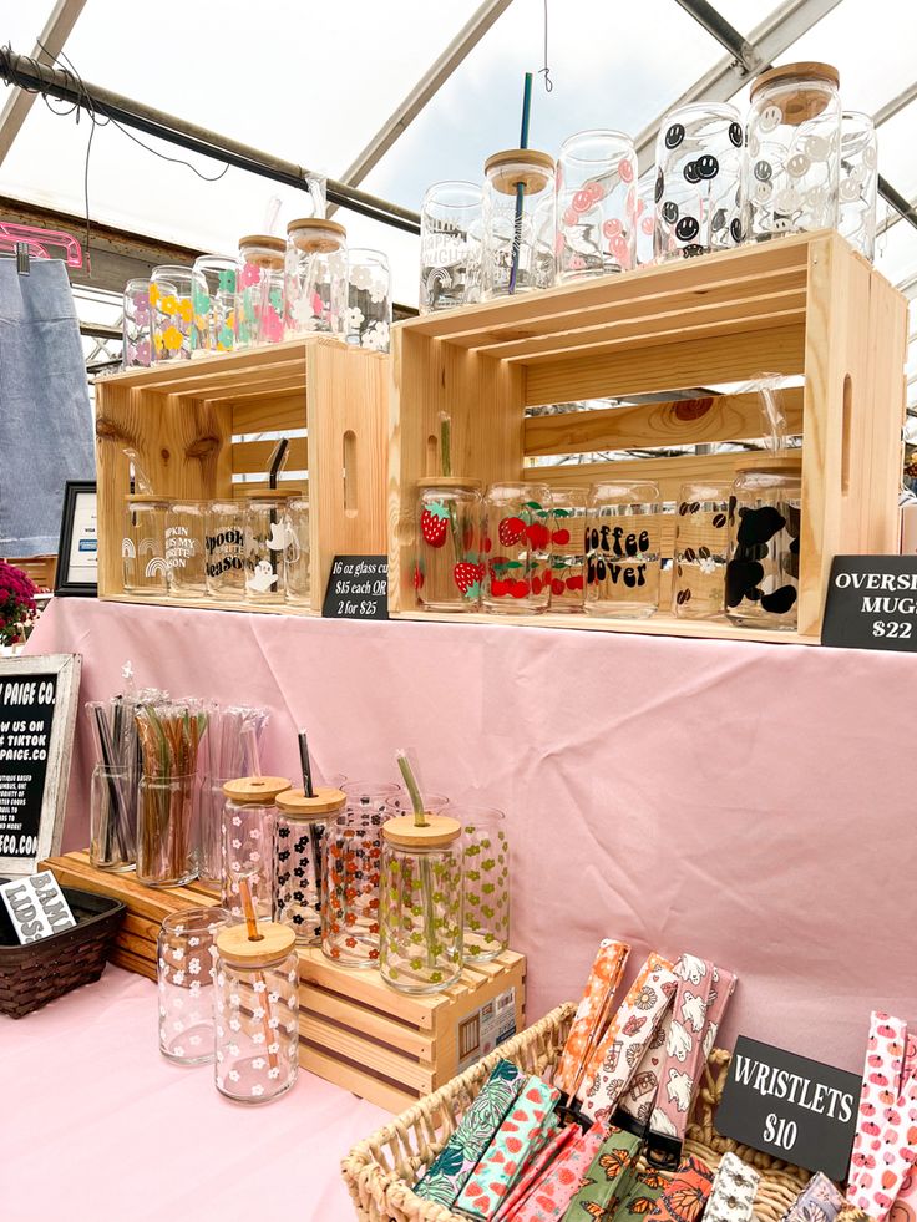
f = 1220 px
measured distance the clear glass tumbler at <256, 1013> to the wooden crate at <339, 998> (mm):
70
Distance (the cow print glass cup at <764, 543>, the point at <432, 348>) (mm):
404
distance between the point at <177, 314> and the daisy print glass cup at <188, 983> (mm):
780
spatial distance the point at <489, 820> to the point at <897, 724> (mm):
371
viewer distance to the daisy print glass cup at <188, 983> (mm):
1064
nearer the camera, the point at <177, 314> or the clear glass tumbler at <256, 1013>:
clear glass tumbler at <256, 1013>
